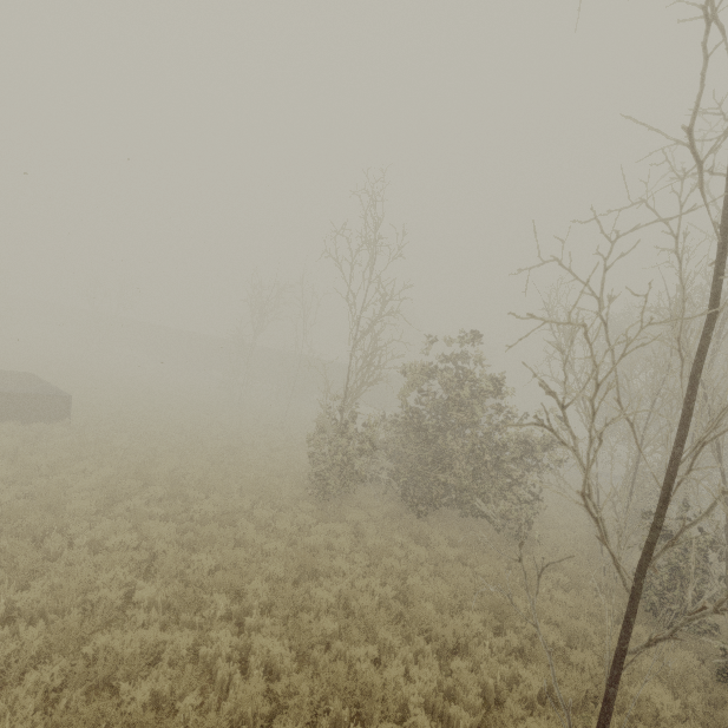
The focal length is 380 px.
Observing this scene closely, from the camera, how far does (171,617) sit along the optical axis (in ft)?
22.0

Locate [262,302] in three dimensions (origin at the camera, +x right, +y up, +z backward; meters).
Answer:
(-7.41, 4.42, -27.63)

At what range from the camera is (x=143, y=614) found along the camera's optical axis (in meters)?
6.42

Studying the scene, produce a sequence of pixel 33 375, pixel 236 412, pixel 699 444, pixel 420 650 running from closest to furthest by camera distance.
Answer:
pixel 699 444
pixel 420 650
pixel 33 375
pixel 236 412

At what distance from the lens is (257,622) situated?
692 cm

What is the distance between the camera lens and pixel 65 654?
5500 millimetres

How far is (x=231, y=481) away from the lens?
13.4 meters

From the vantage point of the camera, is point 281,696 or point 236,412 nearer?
point 281,696

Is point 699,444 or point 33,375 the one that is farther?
point 33,375

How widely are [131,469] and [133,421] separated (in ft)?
23.5

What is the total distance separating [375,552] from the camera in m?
10.1

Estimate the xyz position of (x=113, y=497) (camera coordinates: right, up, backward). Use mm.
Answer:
(-6893, -3702, -10482)

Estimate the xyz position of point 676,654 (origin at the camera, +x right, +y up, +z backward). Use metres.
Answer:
(6.77, -6.30, -8.19)

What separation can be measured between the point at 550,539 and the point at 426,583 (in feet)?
24.3

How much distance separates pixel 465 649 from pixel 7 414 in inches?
708

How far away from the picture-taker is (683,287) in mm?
5459

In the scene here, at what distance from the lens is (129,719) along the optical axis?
14.5ft

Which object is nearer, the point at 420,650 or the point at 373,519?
the point at 420,650

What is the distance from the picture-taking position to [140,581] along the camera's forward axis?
724cm

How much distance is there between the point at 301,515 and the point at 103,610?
535 centimetres

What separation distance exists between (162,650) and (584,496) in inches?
264

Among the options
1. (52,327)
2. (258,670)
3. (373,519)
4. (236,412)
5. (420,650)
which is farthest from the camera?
(52,327)
